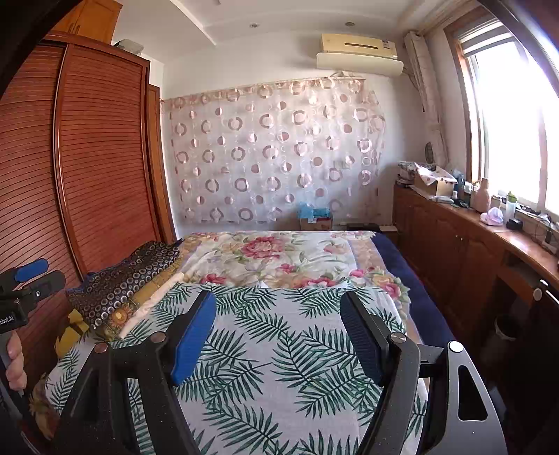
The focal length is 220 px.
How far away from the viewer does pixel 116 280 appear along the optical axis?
1.232 ft

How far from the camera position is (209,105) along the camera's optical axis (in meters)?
1.789

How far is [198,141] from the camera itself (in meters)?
1.937

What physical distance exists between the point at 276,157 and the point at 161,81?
1.660 meters

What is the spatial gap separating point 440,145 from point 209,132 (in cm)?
220.8

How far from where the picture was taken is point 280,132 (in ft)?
6.087

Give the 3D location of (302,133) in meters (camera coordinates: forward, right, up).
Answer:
(1.844, 0.227, 0.981)

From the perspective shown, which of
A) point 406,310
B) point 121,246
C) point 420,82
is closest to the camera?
point 406,310

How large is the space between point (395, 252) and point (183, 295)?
1.139 metres

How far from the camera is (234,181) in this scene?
6.793ft

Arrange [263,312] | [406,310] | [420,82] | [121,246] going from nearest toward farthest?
[263,312] < [406,310] < [121,246] < [420,82]

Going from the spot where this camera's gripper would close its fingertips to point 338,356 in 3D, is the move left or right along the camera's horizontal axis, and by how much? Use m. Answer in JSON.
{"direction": "right", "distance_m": 0.090}

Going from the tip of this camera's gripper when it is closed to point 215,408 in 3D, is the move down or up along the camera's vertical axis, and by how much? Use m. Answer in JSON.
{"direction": "down", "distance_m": 0.190}

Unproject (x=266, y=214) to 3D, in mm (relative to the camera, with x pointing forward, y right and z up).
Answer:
(2161, -117, 257)

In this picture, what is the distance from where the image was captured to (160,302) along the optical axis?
43.6 centimetres

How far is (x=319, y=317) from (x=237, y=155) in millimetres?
1915

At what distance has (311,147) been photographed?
188.2cm

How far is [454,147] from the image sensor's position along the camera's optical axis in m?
1.272

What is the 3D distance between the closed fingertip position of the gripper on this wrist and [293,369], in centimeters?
21.5

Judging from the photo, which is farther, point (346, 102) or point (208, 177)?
point (208, 177)

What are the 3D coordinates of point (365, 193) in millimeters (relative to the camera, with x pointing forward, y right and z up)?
(1974, 857, 453)

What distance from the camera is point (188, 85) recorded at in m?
1.712

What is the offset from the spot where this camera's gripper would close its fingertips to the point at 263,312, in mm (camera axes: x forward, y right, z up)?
(275, -29, -104)

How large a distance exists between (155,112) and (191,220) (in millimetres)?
1286

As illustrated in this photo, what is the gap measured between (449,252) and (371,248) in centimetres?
58.9

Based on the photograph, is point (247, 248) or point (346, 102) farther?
point (346, 102)
